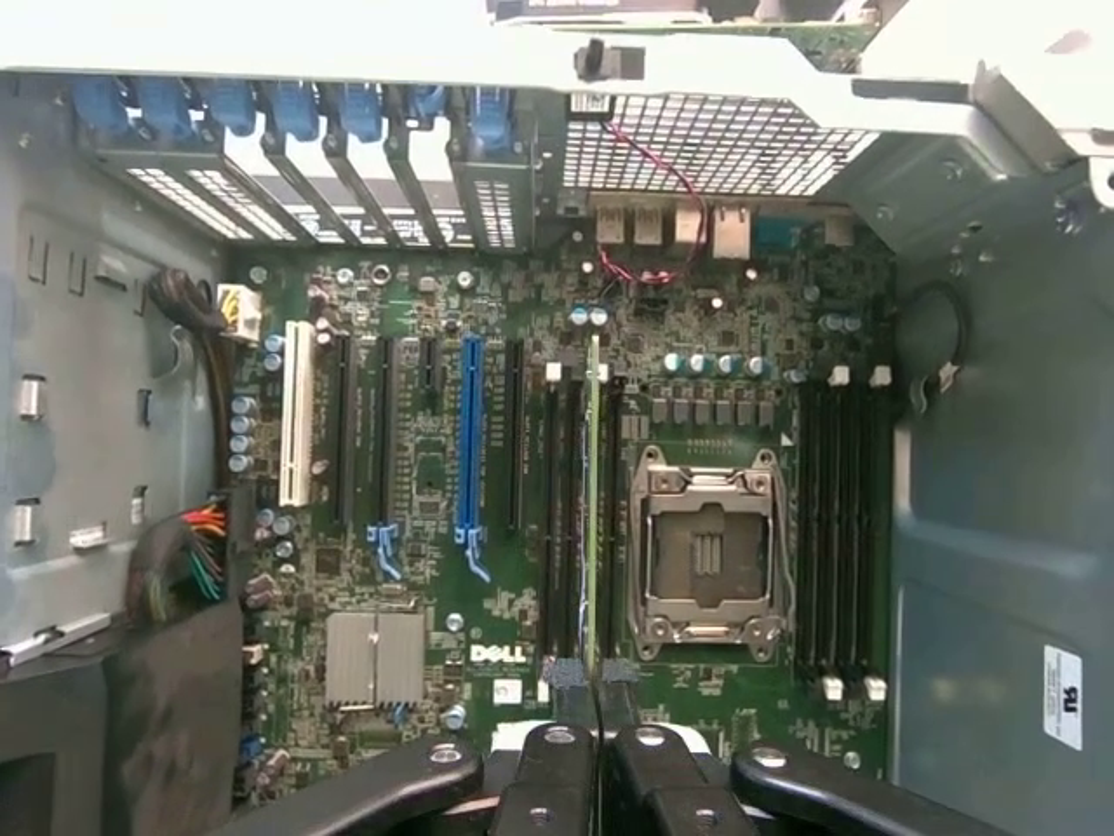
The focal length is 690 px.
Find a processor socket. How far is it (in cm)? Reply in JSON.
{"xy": [702, 570], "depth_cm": 33.3}
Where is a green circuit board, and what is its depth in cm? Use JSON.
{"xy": [714, 417], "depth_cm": 33.7}
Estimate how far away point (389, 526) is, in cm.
32.8
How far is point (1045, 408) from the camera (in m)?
0.242
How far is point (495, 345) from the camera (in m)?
0.337
